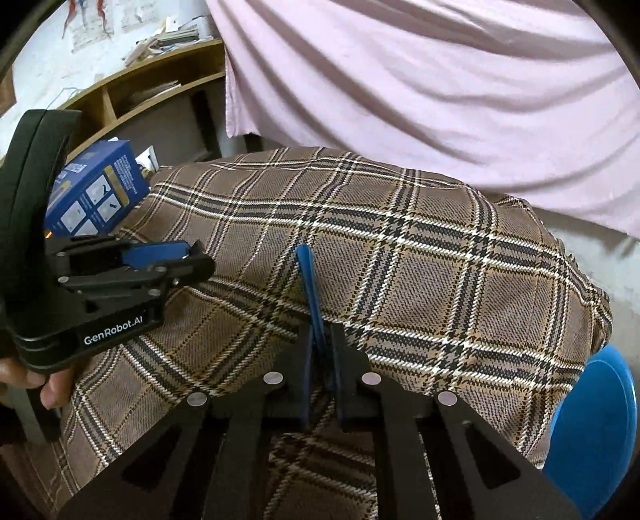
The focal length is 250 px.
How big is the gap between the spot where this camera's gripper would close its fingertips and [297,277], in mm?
35

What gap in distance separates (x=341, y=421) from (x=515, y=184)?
79.6 cm

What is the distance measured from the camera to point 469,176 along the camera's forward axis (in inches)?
23.33

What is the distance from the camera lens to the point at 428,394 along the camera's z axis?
0.093 m

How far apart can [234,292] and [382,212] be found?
0.333 ft

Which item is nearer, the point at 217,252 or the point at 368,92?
the point at 217,252

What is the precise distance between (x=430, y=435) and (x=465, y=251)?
0.096 metres

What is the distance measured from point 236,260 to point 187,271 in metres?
0.034

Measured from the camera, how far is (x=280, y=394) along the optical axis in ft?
0.249

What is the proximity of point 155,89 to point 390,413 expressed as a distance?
90.8 centimetres

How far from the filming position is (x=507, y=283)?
10.3 cm

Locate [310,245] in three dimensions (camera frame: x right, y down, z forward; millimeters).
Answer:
(-4, -13, 146)

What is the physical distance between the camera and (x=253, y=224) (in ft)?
0.555

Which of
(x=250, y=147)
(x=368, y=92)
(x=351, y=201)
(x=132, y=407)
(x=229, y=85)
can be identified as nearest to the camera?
(x=132, y=407)

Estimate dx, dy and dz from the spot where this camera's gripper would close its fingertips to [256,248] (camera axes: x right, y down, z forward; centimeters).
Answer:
(-4.1, -4.8, 2.8)

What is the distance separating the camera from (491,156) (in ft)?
1.715

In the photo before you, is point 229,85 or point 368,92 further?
point 229,85

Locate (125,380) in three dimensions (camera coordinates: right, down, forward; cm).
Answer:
(-10.9, 6.5, 9.7)

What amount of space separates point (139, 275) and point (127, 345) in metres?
0.049

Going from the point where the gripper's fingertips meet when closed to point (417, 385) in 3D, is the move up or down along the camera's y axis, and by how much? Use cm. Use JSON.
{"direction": "down", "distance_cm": 1.8}

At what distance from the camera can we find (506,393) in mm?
79

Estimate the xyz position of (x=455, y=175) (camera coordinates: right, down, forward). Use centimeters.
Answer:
(41.2, -27.2, 61.6)

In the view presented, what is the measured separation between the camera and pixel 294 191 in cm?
17.4

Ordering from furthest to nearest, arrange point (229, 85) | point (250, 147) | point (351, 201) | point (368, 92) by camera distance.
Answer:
point (250, 147)
point (229, 85)
point (368, 92)
point (351, 201)

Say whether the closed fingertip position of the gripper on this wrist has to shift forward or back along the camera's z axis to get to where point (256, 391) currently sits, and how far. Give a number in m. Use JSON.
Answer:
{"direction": "back", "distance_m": 0.056}

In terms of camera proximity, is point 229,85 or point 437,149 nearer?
point 437,149

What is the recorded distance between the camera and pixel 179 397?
3.79 inches
